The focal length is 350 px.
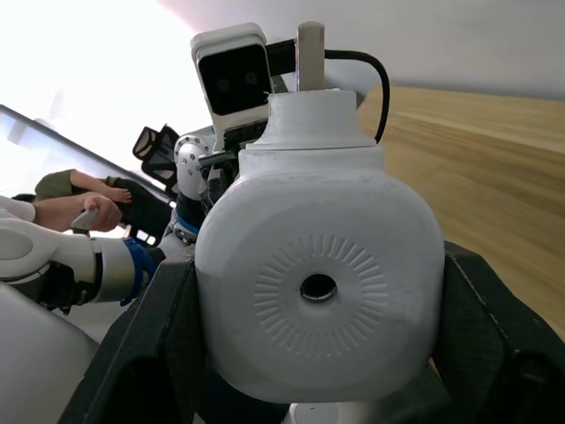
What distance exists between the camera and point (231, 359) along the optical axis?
0.080 metres

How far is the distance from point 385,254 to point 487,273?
21 mm

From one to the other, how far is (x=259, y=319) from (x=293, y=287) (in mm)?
11

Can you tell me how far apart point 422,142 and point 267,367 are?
0.490m

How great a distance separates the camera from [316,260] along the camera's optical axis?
75 mm

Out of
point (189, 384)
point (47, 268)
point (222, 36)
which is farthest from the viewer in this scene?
point (47, 268)

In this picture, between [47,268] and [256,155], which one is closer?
[256,155]

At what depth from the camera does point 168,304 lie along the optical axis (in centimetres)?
6.8

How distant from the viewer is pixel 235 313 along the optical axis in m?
0.077

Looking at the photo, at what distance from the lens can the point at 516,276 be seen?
0.308 m

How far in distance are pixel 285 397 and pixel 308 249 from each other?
1.45 inches

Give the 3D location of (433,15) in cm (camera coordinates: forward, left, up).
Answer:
(40.4, -17.6, 23.0)

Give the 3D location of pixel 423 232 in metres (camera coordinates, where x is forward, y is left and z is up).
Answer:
(0.075, -0.030, -0.005)

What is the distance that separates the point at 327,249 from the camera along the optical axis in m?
0.075

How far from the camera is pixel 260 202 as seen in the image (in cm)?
7.3

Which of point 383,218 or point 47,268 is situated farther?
point 47,268

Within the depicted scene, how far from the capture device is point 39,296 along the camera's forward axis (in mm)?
276

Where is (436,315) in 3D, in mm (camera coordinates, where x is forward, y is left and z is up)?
(79, -35, -24)

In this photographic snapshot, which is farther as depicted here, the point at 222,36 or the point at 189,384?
the point at 222,36

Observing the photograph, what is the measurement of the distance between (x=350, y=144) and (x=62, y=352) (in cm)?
25.4

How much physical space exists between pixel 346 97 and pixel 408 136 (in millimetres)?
498

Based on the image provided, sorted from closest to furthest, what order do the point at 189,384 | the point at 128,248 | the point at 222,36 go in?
the point at 189,384
the point at 222,36
the point at 128,248

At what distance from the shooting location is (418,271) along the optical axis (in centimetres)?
7.6
